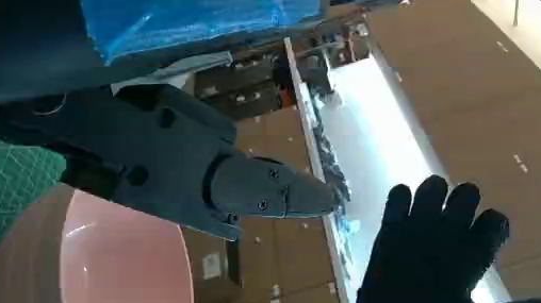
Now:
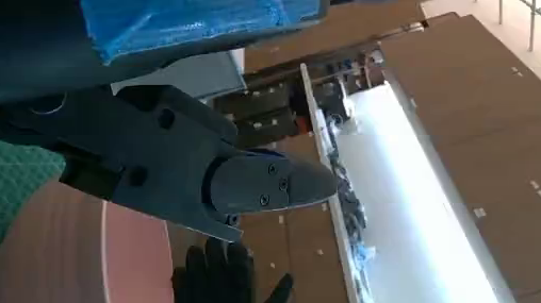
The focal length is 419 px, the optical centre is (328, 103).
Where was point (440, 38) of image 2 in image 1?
[427, 13]
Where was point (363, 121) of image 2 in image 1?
[348, 95]
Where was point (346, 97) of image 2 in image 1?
[330, 70]
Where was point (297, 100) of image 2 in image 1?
[281, 73]
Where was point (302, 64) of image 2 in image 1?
[287, 38]
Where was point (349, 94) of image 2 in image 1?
[334, 67]
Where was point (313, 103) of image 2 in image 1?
[297, 77]
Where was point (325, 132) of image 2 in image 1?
[309, 106]
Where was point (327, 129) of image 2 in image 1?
[311, 102]
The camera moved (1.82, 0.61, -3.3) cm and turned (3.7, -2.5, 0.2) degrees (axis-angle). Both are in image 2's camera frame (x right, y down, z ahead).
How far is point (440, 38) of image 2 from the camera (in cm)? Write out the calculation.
In image 1: (427, 13)
Lens distortion: small
Corrected for the turn = (427, 13) rotated by (-3.7, 2.5, -0.2) degrees = (445, 40)
Shift in x = 445 - 440 = 5 px, too small to triangulate
Depth by eye ≈ 338.4 cm
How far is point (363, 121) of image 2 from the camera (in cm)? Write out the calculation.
In image 1: (348, 95)
Lens distortion: small
Corrected for the turn = (348, 95) rotated by (-3.7, 2.5, -0.2) degrees = (366, 122)
Shift in x = 366 - 363 = 3 px, too small to triangulate
Depth by eye ≈ 350.5 cm
